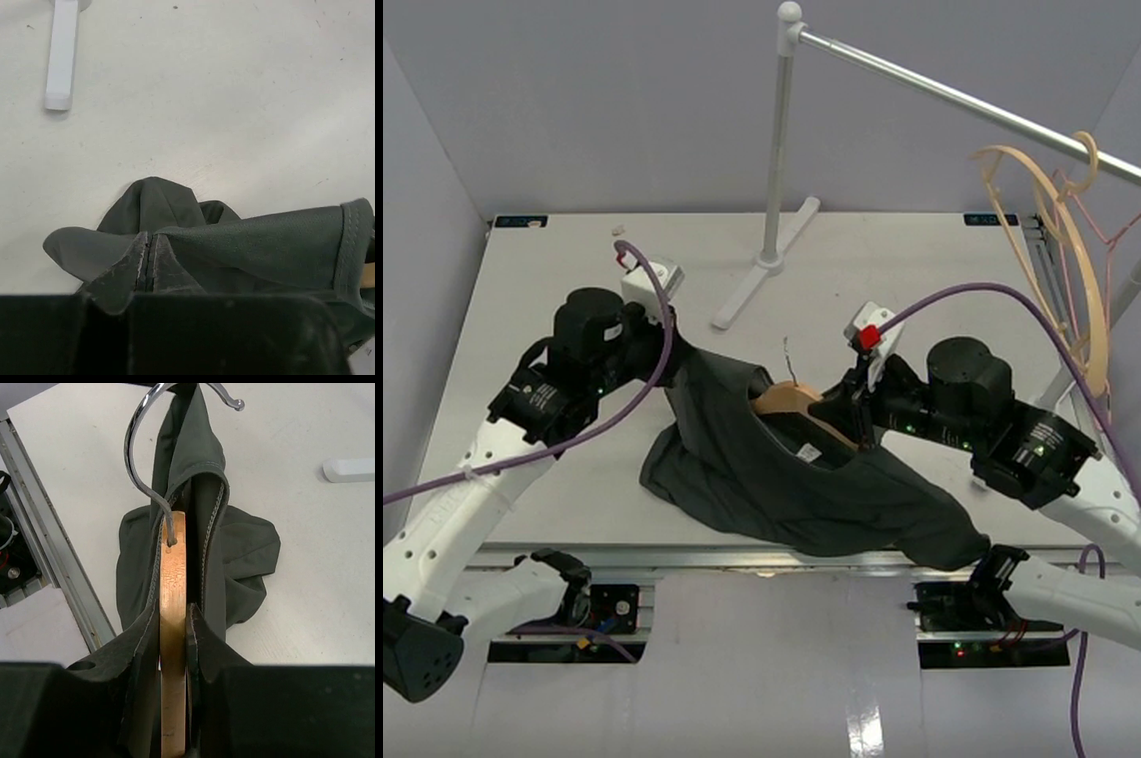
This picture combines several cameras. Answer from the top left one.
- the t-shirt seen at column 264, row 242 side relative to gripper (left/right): right
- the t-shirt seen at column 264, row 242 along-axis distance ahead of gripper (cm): 0.6
